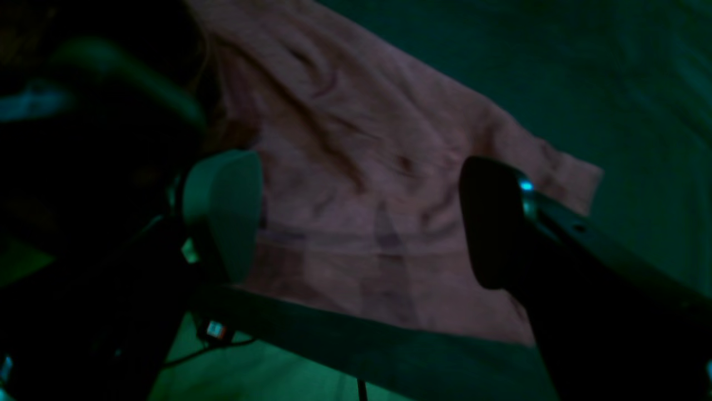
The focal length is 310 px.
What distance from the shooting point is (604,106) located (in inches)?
8.71

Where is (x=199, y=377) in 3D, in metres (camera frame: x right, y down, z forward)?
(-0.497, 0.558, 0.955)

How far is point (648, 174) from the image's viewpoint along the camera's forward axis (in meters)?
0.229

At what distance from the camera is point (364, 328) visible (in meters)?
0.220

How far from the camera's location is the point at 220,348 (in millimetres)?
953

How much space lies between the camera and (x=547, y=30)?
0.213 metres

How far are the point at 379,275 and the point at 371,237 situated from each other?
28 mm

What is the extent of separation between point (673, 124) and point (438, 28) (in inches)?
7.66

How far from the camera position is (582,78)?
0.716ft

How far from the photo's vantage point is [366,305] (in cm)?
21.6

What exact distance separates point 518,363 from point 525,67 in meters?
0.221

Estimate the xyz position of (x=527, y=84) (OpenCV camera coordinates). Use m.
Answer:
(0.120, -0.082, 0.215)

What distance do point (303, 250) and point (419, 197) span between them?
8.6 cm

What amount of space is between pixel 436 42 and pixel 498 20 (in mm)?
46

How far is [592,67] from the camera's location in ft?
0.716

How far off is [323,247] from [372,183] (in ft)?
0.178

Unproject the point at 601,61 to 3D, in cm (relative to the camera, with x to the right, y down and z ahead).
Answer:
(17.7, -10.1, 21.8)

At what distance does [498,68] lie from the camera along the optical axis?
21.3 centimetres

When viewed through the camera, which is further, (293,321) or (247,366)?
(247,366)

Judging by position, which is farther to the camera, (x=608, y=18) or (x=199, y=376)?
(x=199, y=376)
